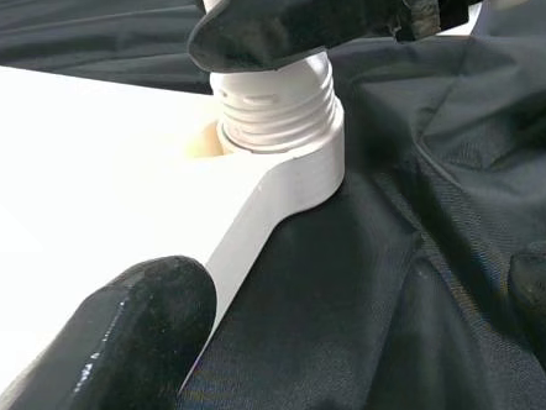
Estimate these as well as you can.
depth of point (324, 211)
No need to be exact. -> Roughly 21cm.
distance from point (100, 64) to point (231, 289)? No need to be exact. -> Roughly 21cm in a straight line.
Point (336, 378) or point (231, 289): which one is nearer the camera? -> Point (336, 378) is nearer.
